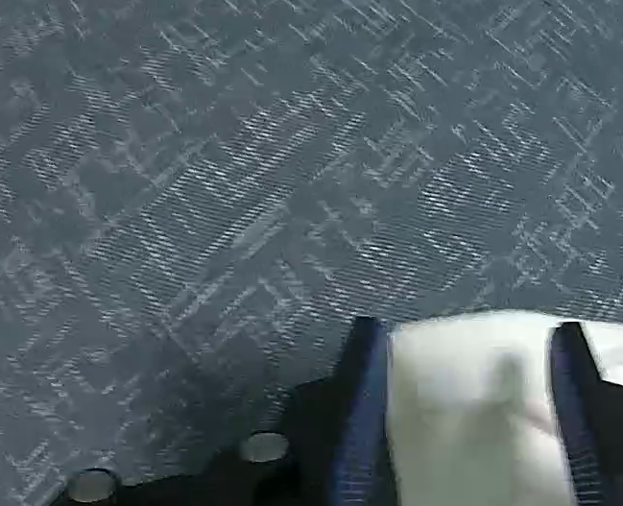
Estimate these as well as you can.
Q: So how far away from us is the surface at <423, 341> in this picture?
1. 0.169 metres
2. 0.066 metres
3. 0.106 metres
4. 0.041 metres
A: 1.
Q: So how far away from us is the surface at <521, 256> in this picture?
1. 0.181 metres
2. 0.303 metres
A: 1.
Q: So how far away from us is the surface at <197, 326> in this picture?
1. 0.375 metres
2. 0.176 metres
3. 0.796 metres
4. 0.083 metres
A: 2.
